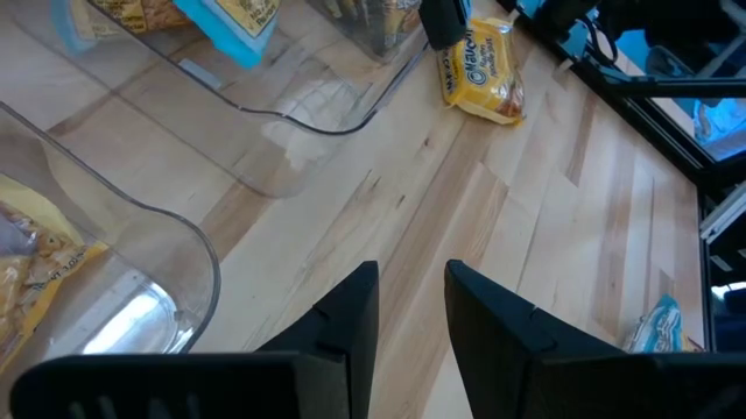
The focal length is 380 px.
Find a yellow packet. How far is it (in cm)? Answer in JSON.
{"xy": [480, 77], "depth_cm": 39.5}
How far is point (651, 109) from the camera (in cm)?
60.2
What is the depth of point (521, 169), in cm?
42.8
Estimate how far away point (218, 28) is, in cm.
20.6
